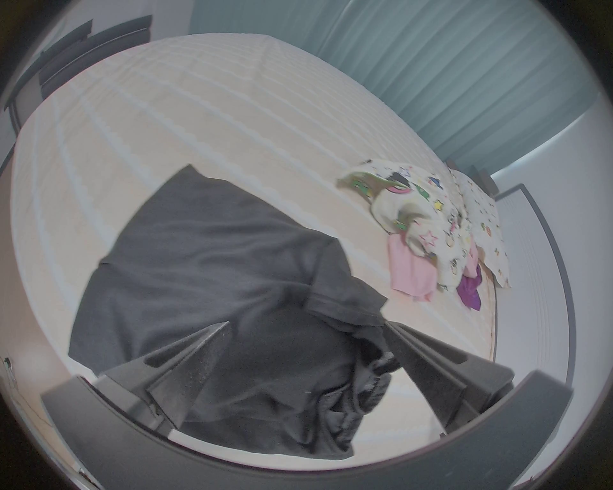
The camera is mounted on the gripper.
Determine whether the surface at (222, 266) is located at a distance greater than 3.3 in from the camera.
Yes
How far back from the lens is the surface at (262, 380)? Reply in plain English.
Maybe 4.4 in.
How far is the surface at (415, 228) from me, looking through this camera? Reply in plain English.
Somewhere near 8.8 in.
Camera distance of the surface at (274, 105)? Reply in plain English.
Estimated at 10.5 in.
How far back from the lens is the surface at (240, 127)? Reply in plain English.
Around 8.4 in.
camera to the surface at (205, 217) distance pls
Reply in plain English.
It's 5.3 in away.
